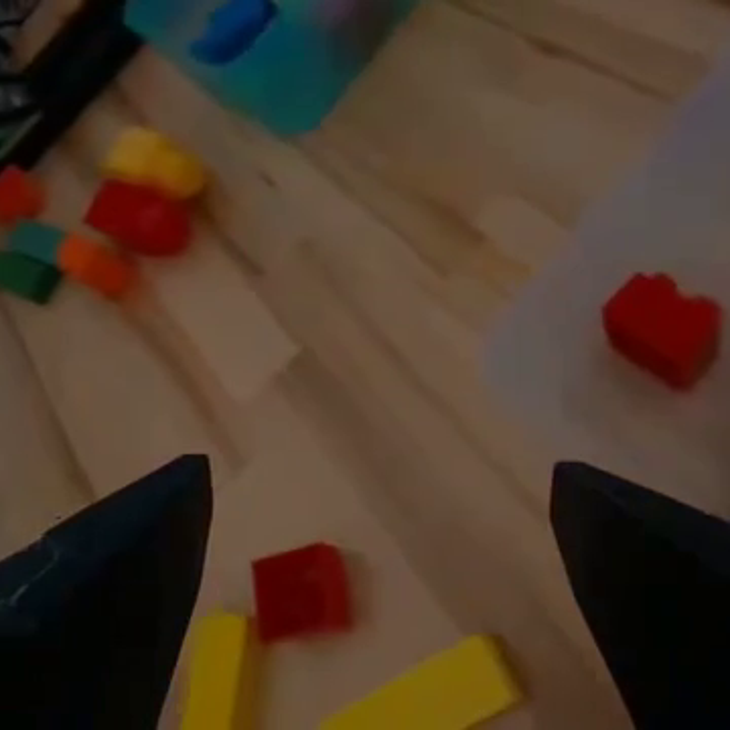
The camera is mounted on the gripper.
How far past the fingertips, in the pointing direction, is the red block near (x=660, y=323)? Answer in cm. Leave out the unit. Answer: 11
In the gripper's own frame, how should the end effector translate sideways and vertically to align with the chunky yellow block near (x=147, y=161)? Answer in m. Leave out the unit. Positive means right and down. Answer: (-0.12, -0.03)
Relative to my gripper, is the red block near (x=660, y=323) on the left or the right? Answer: right
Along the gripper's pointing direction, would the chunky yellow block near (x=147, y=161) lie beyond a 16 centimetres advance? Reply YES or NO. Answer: YES
